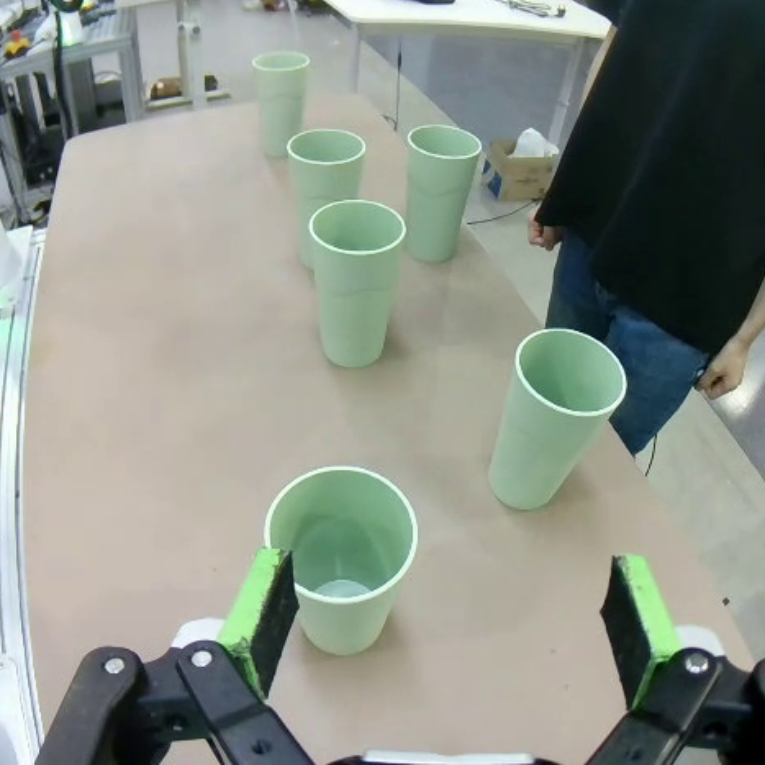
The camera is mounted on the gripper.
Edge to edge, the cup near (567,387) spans 7.5 cm.
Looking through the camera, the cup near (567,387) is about 48.4 cm away.
